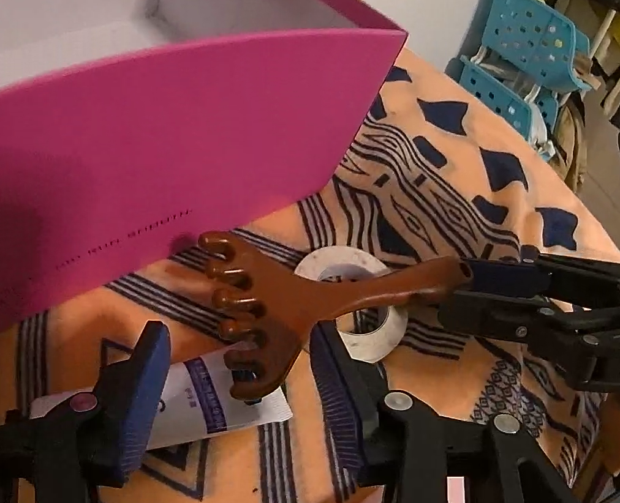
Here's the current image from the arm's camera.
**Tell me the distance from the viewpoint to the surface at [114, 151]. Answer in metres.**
Approximately 0.091 m.

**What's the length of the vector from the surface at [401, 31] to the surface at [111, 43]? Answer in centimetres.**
Somewhere around 22.7 cm.

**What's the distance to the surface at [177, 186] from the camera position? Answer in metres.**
0.125 m or so.

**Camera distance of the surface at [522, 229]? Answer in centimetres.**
About 25.4 cm from the camera.

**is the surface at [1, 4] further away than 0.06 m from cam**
Yes.

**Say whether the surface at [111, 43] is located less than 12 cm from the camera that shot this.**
No.

